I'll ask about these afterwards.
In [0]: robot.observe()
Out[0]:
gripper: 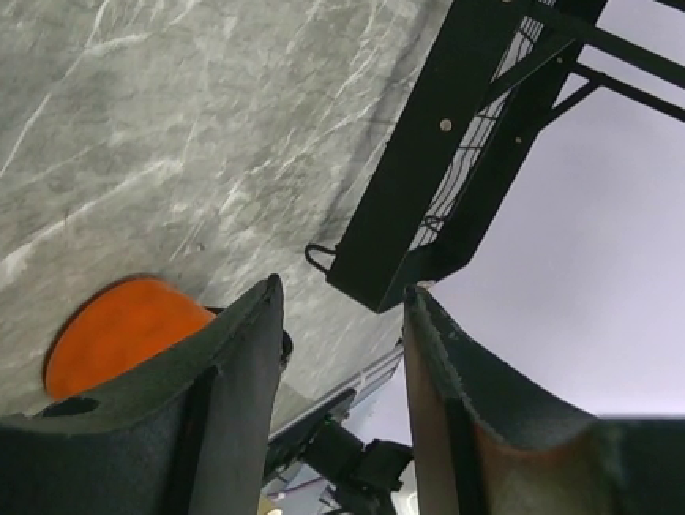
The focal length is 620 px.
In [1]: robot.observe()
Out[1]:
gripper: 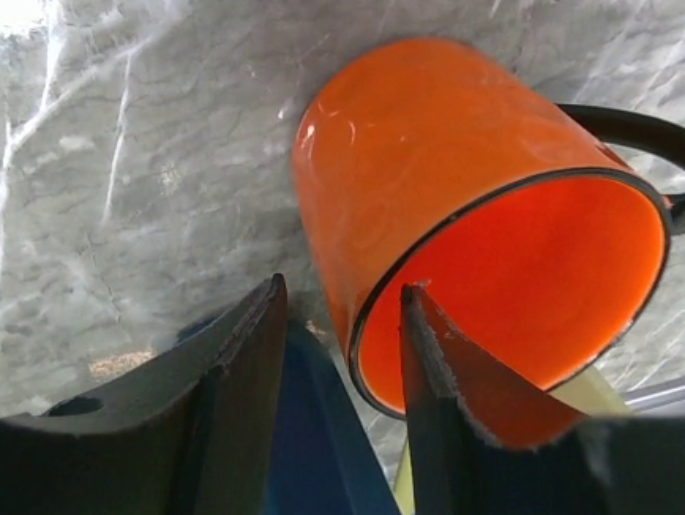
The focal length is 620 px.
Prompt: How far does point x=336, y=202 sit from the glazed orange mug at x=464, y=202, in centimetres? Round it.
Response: 4

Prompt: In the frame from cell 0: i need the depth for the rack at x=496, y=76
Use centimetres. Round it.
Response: 44

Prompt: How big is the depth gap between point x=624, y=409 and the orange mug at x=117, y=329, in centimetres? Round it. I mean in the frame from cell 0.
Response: 58

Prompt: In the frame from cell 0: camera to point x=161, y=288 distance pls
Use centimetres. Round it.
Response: 33

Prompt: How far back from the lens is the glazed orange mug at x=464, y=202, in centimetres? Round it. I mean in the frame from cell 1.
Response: 13

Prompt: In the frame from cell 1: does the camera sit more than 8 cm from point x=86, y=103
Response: Yes.

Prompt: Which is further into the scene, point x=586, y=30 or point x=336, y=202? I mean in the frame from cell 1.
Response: point x=586, y=30

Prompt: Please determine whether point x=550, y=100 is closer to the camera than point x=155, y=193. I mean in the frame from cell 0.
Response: No.

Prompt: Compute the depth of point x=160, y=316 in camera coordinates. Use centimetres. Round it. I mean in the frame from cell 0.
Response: 31

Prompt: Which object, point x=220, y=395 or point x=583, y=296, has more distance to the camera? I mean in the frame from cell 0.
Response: point x=583, y=296

